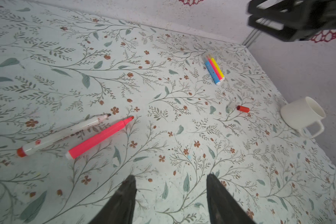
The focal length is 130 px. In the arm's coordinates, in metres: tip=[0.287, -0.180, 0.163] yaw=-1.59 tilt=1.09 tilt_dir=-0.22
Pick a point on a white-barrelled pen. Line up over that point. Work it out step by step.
White-barrelled pen: at (61, 135)
Spot straight below the gripper: (138, 192)
Gap right in the picture ≈ -0.136 m
Gap up in the picture ≈ 0.075 m
Picture right, in the arm's axes = (cos(yaw), sin(yaw)) = (cos(-1.59), sin(-1.59)) = (-0.019, -1.000)
Picture up, in the arm's axes = (-sin(yaw), cos(yaw)) = (1.000, -0.019)
Move = gap right × picture right + gap up × picture up = -0.136 × (-0.019, -1.000) + 0.075 × (1.000, -0.019) = (0.078, 0.135) m
Goal = tip + move = (0.287, -0.180) + (0.078, 0.135) = (0.365, -0.045) m
Length of the move = √(0.078² + 0.135²) = 0.156 m
Lined up before the move (within 0.02 m)? 0.156 ≥ 0.02, so no
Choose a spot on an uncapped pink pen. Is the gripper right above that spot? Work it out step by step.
Uncapped pink pen: at (99, 137)
Spot straight below the gripper: (138, 192)
Gap right in the picture ≈ -0.081 m
Gap up in the picture ≈ 0.077 m
Picture right, in the arm's axes = (cos(yaw), sin(yaw)) = (cos(-1.59), sin(-1.59)) = (-0.019, -1.000)
Picture up, in the arm's axes = (-sin(yaw), cos(yaw)) = (1.000, -0.019)
Move = gap right × picture right + gap up × picture up = -0.081 × (-0.019, -1.000) + 0.077 × (1.000, -0.019) = (0.079, 0.080) m
Goal = tip + move = (0.287, -0.180) + (0.079, 0.080) = (0.366, -0.100) m
Length of the move = √(0.079² + 0.080²) = 0.112 m
Lined up (within 0.02 m)? 0.112 ≥ 0.02, so no
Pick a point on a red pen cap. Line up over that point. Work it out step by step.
Red pen cap: at (243, 109)
Spot straight below the gripper: (138, 192)
Gap right in the picture ≈ 0.305 m
Gap up in the picture ≈ 0.217 m
Picture right, in the arm's axes = (cos(yaw), sin(yaw)) = (cos(-1.59), sin(-1.59)) = (-0.019, -1.000)
Picture up, in the arm's axes = (-sin(yaw), cos(yaw)) = (1.000, -0.019)
Move = gap right × picture right + gap up × picture up = 0.305 × (-0.019, -1.000) + 0.217 × (1.000, -0.019) = (0.211, -0.309) m
Goal = tip + move = (0.287, -0.180) + (0.211, -0.309) = (0.498, -0.489) m
Length of the move = √(0.211² + (-0.309)²) = 0.374 m
Lined up before the move (within 0.02 m)? 0.374 ≥ 0.02, so no
